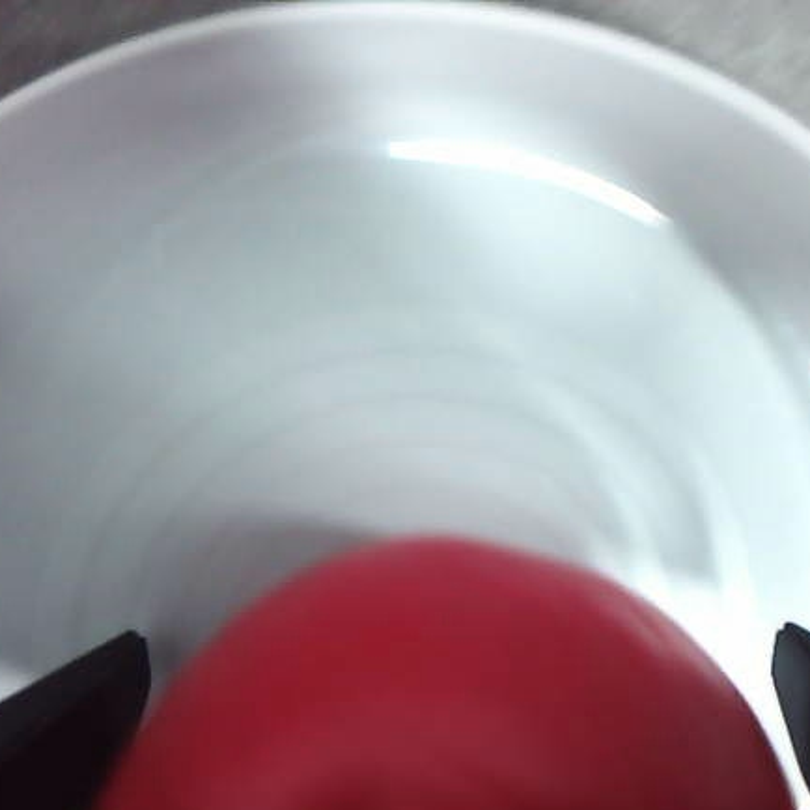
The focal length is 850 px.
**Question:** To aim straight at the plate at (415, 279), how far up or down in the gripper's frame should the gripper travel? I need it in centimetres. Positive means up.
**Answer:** +5.2

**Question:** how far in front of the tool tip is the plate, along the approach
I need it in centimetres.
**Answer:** 1.5

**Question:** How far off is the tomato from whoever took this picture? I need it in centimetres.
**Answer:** 9.2

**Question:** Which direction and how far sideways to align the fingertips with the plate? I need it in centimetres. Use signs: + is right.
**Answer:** -0.8

